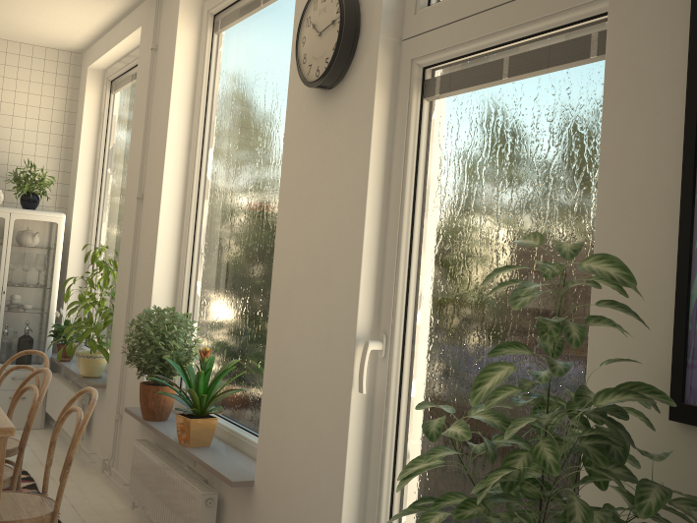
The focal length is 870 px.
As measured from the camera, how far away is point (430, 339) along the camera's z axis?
2553mm

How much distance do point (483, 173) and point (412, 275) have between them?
43cm

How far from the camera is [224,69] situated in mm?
4463

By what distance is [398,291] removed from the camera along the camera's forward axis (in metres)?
2.67

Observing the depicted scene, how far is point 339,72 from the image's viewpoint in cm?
287

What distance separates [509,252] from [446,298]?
0.30 meters

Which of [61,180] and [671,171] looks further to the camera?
[61,180]

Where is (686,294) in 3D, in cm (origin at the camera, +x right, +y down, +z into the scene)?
(62, 6, 160)

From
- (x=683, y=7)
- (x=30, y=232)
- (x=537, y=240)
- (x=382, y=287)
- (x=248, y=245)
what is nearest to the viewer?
(x=537, y=240)

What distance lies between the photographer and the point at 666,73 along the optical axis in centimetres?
170

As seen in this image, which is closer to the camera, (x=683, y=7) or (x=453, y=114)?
(x=683, y=7)

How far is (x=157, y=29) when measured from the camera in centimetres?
501

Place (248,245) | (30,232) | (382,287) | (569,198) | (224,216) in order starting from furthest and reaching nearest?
(30,232) → (224,216) → (248,245) → (382,287) → (569,198)

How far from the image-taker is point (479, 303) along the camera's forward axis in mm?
2362

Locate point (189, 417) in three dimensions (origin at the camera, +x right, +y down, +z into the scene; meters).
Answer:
(-0.68, 0.66, 3.77)

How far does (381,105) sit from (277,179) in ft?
3.67

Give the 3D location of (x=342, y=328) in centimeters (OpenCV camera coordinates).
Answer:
(-2, 21, 277)

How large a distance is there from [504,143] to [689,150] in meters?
0.74

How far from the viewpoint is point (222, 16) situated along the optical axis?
4556 mm

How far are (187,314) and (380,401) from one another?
73.9 inches

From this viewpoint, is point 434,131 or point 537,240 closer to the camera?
point 537,240

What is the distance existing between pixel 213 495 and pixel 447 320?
149 cm

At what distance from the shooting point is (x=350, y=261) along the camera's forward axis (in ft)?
9.06
